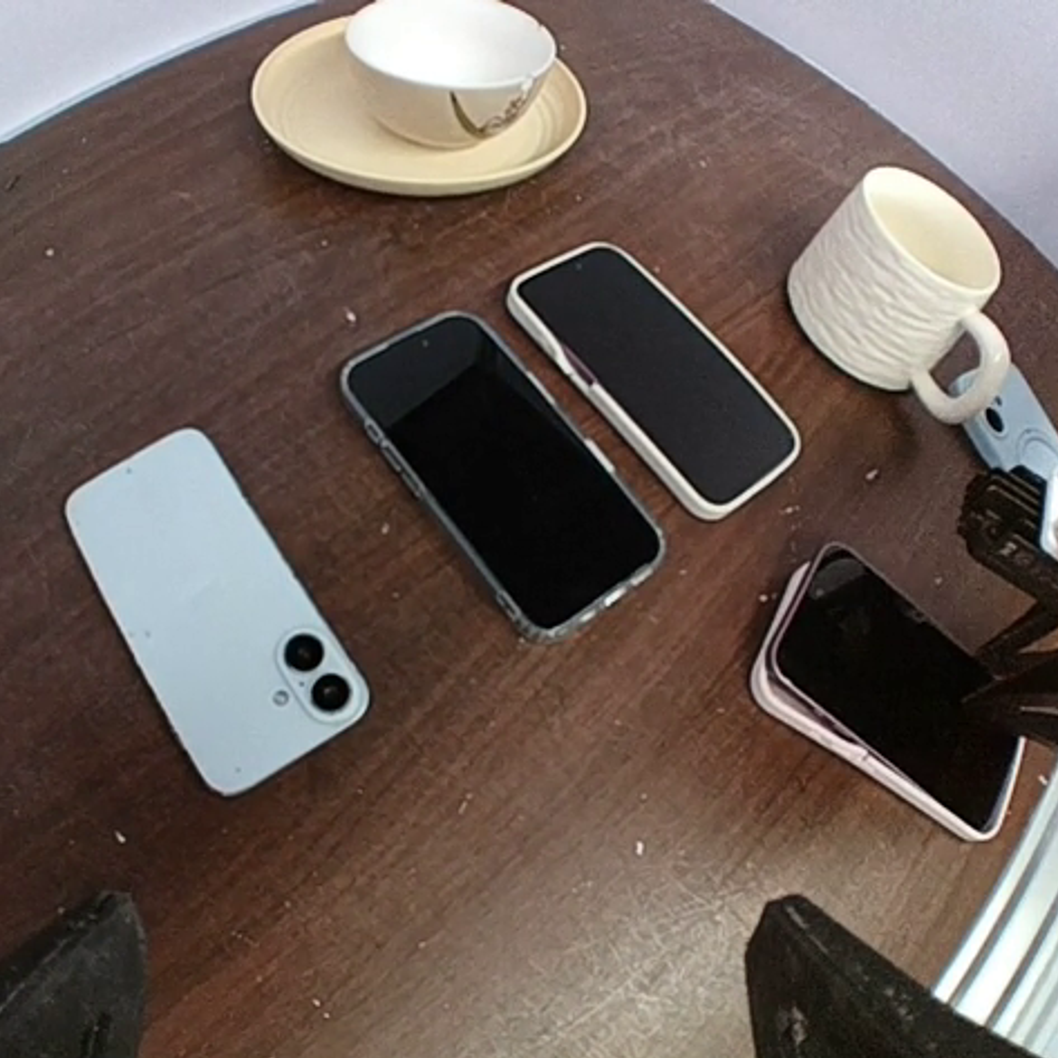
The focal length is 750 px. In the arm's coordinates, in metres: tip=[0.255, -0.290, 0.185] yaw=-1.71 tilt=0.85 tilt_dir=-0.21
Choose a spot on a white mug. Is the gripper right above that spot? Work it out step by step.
White mug: pixel (895, 278)
Spot straight below the gripper: (406, 908)
Error right in the picture ≈ 0.225 m
Error up in the picture ≈ 0.260 m
Picture right, in the arm's axes = (cos(yaw), sin(yaw)) = (cos(-1.71), sin(-1.71)) = (-0.139, -0.990)
Picture up, in the arm's axes = (-sin(yaw), cos(yaw)) = (0.990, -0.139)
Move = error right × picture right + error up × picture up = 0.225 × (-0.139, -0.990) + 0.260 × (0.990, -0.139) = (0.226, -0.259) m
Goal = tip + move = (0.255, -0.290) + (0.226, -0.259) = (0.481, -0.549) m
Length of the move = √(0.226² + (-0.259)²) = 0.344 m
Lined up (within 0.02 m)? 0.344 ≥ 0.02, so no
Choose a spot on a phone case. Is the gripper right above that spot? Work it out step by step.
Phone case: pixel (200, 587)
Spot straight below the gripper: (406, 908)
Error right in the picture ≈ -0.083 m
Error up in the picture ≈ 0.117 m
Picture right, in the arm's axes = (cos(yaw), sin(yaw)) = (cos(-1.71), sin(-1.71)) = (-0.139, -0.990)
Picture up, in the arm's axes = (-sin(yaw), cos(yaw)) = (0.990, -0.139)
Move = error right × picture right + error up × picture up = -0.083 × (-0.139, -0.990) + 0.117 × (0.990, -0.139) = (0.127, 0.066) m
Goal = tip + move = (0.255, -0.290) + (0.127, 0.066) = (0.382, -0.224) m
Length of the move = √(0.127² + 0.066²) = 0.143 m
Lined up (within 0.02 m)? 0.143 ≥ 0.02, so no
